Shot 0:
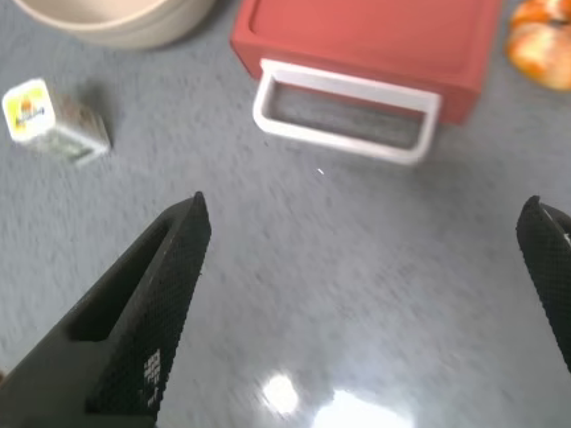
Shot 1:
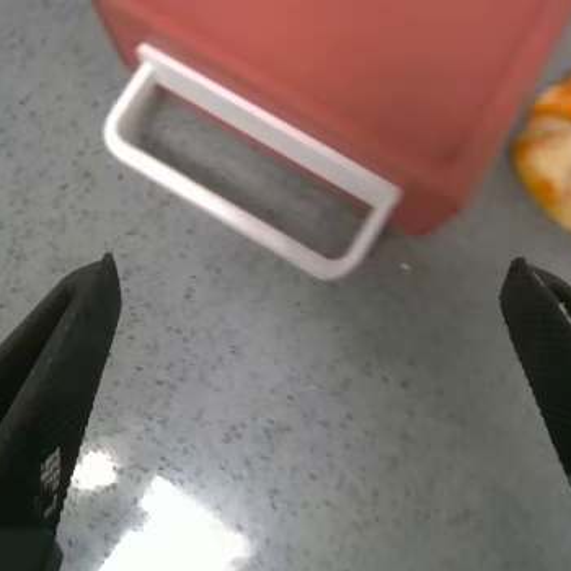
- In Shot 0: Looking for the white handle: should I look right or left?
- Right.
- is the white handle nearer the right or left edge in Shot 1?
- Left.
